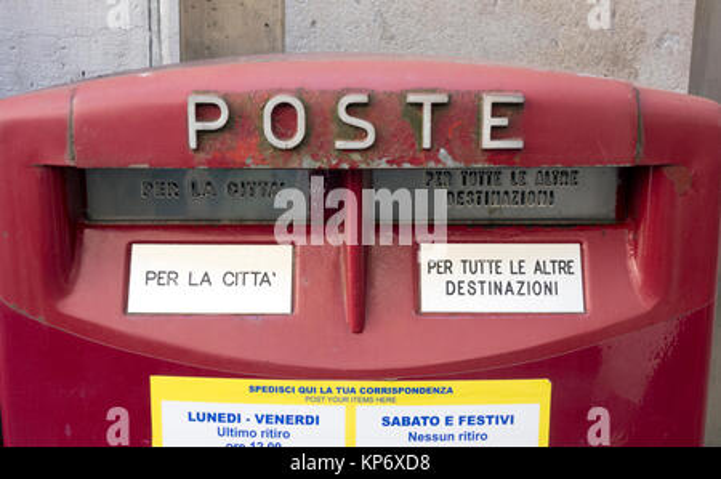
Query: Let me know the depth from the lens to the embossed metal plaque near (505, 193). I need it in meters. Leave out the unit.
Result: 0.733
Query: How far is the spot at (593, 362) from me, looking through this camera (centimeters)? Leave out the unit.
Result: 71.7
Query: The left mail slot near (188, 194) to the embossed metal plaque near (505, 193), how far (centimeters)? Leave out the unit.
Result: 23.2
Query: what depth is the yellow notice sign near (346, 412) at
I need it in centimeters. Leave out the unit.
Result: 71.2
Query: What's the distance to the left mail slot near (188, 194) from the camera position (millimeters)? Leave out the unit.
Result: 727
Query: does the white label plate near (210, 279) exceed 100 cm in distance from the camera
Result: no
